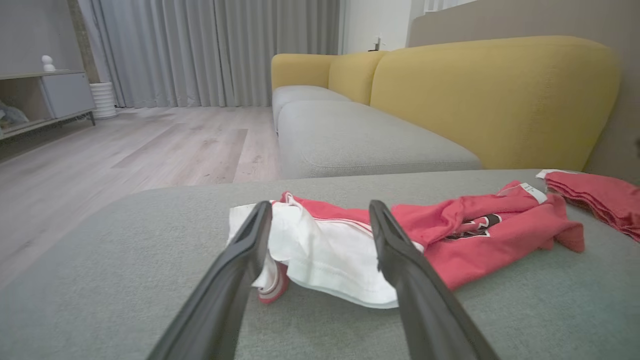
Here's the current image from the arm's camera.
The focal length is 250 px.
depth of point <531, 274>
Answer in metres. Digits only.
0.238
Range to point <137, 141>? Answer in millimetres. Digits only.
1842
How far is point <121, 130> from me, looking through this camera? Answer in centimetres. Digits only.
210.9
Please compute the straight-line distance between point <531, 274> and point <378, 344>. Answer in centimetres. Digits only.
18.1
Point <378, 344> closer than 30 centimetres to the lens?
yes
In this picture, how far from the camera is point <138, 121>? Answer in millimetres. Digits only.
2446
